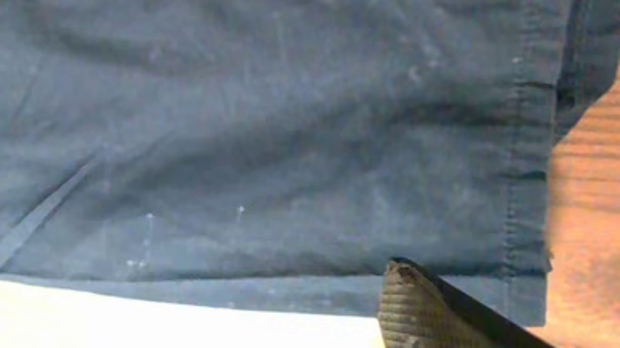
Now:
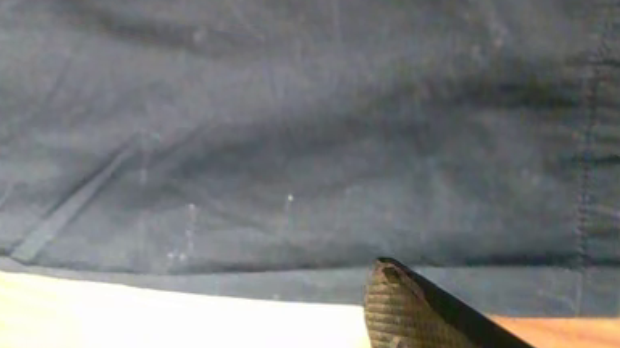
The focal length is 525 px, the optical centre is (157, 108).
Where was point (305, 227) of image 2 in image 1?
[258, 238]
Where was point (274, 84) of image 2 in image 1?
[225, 101]
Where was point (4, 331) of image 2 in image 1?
out of view
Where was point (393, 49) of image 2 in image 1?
[333, 69]
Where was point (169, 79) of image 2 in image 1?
[128, 95]
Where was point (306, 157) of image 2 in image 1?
[257, 170]
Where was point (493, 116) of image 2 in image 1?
[427, 134]
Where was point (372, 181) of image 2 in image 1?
[319, 194]
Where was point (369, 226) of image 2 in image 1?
[317, 237]
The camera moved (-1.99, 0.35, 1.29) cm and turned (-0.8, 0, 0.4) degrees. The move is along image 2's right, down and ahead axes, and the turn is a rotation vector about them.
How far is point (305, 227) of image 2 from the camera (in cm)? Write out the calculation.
Match in image 1: (258, 238)
Lens distortion: small
Without the rotation = (258, 238) rotated by (0.8, 0, -0.4) degrees = (259, 230)
Parallax in x = 259 − 305 = -46 px
Pixels from centre = 259 − 157 = 102 px
Depth = (focal length × move right − pixels from centre × move ahead) / parallax = (525 × (-1.99) − 102 × 1.29) / (-46) = (-1044.75 − 131.58) / (-46) = -1176.33 / (-46) = 25.6 cm
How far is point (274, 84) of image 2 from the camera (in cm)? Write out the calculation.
Match in image 1: (225, 101)
Lens distortion: small
Without the rotation = (225, 101) rotated by (0.8, 0, -0.4) degrees = (225, 93)
Parallax in x = 225 − 274 = -49 px
Pixels from centre = 225 − 157 = 68 px
Depth = (focal length × move right − pixels from centre × move ahead) / parallax = (525 × (-1.99) − 68 × 1.29) / (-49) = (-1044.75 − 87.72) / (-49) = -1132.47 / (-49) = 23.1 cm
